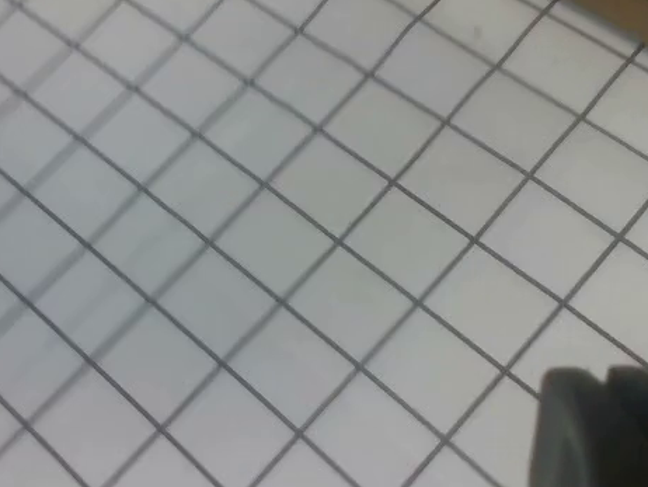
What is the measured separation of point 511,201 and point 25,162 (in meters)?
0.244

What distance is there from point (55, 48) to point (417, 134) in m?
0.203

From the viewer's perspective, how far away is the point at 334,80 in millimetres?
434

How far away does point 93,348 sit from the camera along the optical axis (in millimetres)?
394

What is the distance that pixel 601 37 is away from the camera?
1.407 ft

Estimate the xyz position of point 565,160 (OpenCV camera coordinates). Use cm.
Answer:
(11.2, -3.8, 40.7)

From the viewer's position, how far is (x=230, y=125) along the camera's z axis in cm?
43.2

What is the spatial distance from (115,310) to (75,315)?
0.066 ft

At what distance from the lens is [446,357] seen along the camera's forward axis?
377 millimetres

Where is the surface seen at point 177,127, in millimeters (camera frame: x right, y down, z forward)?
(-75, -60, 433)

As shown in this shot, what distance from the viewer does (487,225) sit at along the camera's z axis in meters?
0.397

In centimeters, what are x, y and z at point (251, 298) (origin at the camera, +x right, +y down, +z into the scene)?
(-3.4, 2.6, 39.6)

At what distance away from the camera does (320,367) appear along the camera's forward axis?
38.1 cm

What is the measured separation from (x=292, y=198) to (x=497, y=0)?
0.483 ft

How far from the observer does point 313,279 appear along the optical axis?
39.7cm

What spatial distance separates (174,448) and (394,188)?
6.25 inches

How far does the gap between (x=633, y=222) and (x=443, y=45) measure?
12.7 cm

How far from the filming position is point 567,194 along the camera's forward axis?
40.1 cm
